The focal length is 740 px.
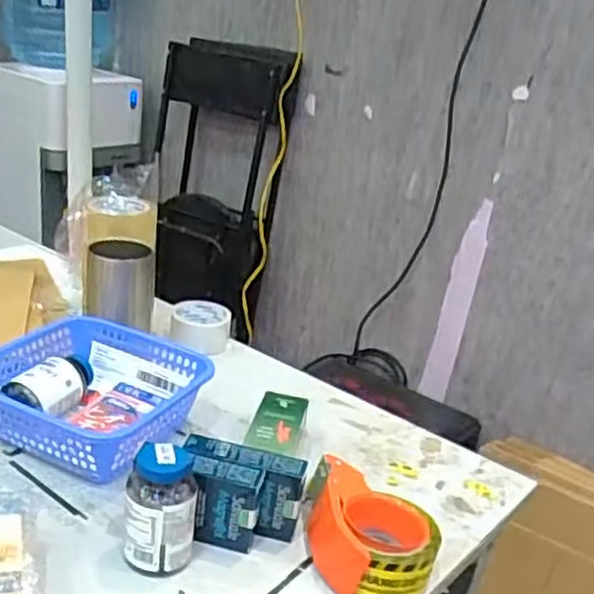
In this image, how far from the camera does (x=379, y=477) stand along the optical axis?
0.846m

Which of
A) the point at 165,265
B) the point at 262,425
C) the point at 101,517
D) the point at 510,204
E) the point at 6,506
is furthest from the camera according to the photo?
the point at 165,265

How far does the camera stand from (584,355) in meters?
1.516

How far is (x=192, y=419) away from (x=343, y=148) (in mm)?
966

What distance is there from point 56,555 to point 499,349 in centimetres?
117.0

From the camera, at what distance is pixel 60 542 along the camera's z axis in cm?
66.4

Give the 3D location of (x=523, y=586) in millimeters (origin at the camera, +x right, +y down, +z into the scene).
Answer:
(439, 568, 1440)

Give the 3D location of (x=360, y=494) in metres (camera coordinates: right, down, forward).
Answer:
(0.061, 0.193, 0.715)

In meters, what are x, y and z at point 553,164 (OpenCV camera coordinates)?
(0.471, -0.237, 1.493)

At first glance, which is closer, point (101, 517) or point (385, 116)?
point (101, 517)

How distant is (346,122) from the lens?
1686 mm

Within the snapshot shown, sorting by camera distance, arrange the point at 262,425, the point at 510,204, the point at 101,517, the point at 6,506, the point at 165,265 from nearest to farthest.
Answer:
the point at 6,506, the point at 101,517, the point at 262,425, the point at 510,204, the point at 165,265

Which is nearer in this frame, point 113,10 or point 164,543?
point 164,543

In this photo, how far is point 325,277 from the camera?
1846 mm

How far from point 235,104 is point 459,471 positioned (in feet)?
3.788

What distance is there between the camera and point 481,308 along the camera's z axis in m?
1.624

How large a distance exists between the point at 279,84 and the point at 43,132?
2.040ft

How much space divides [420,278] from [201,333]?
75.0 centimetres

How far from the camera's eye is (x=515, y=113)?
1505 mm

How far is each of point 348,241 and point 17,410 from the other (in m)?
1.175

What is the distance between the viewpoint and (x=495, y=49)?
1.508 metres

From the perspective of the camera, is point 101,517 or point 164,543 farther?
point 101,517

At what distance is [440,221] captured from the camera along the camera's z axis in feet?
5.344
